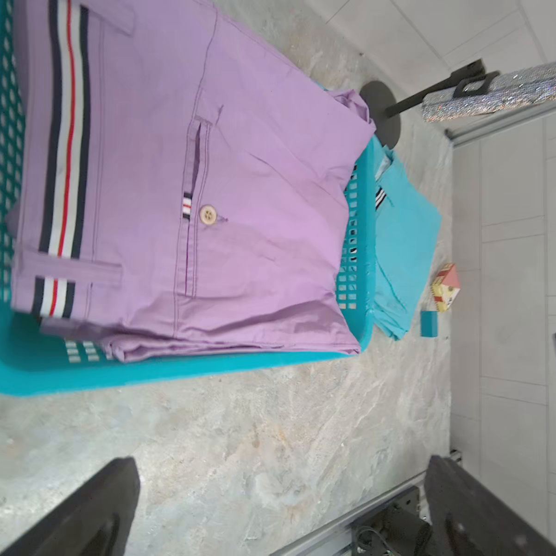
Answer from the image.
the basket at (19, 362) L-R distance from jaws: Left: 15.1 centimetres.
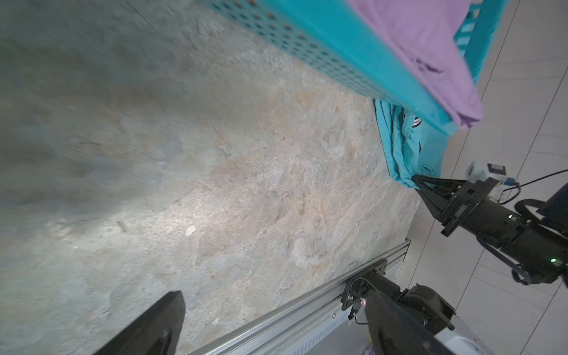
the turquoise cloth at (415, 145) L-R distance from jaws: Right: 24.6 centimetres.
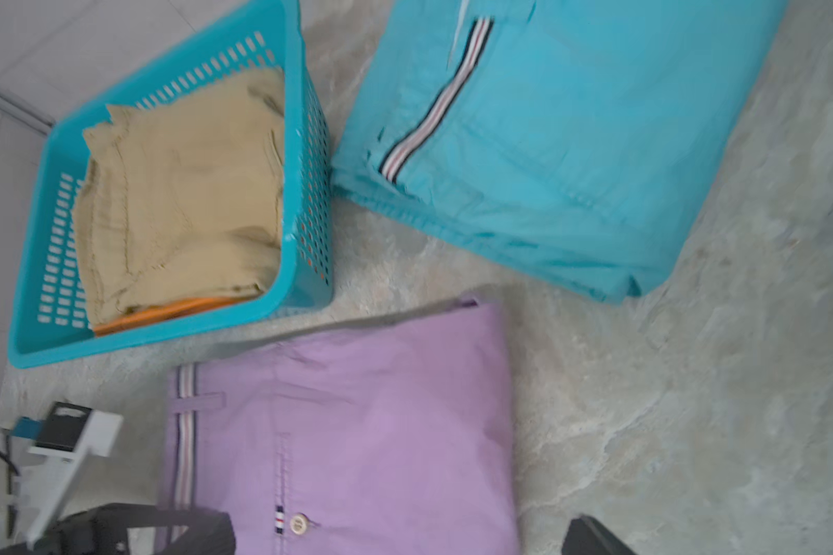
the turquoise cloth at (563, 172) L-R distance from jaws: Right: 10.5 centimetres.
